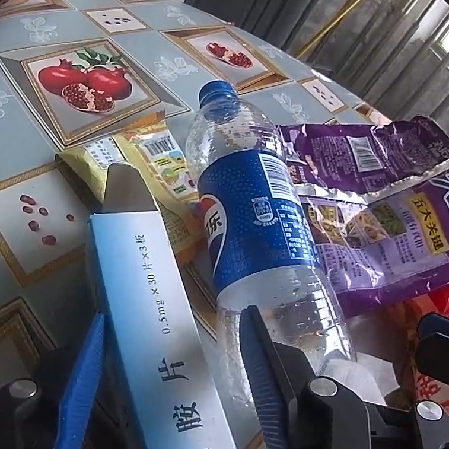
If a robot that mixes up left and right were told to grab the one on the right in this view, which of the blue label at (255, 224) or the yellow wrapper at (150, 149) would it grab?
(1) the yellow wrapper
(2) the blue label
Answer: 1
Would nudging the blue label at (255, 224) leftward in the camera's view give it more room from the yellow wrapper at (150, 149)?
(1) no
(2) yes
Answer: 1
